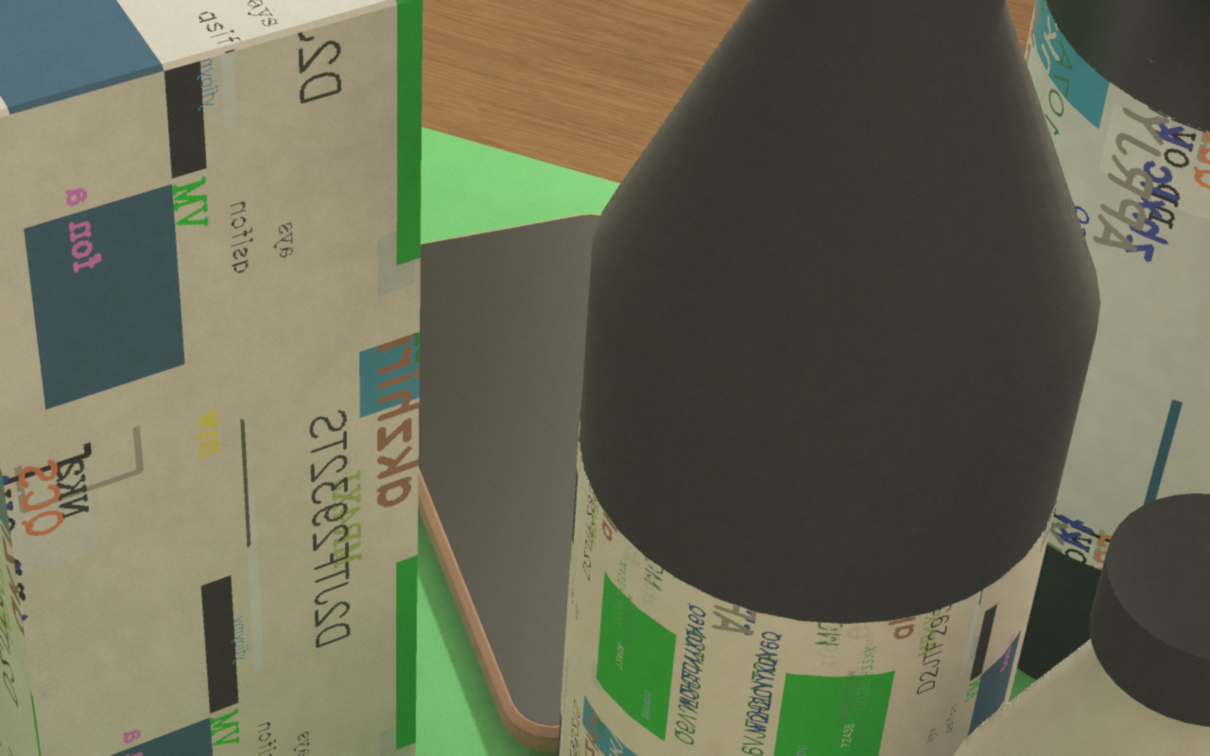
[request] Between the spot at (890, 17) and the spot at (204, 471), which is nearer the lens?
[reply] The spot at (890, 17)
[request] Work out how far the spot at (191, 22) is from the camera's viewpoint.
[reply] Approximately 42.5 centimetres
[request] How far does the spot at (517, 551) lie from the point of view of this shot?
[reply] Approximately 61.1 centimetres
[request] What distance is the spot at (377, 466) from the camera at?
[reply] Approximately 50.1 centimetres
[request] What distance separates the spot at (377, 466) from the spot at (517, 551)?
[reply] Approximately 11.5 centimetres
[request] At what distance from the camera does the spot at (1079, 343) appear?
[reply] Approximately 40.2 centimetres
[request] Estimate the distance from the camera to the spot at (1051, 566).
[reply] Approximately 58.0 centimetres
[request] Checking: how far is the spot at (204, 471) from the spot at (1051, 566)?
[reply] Approximately 19.3 centimetres
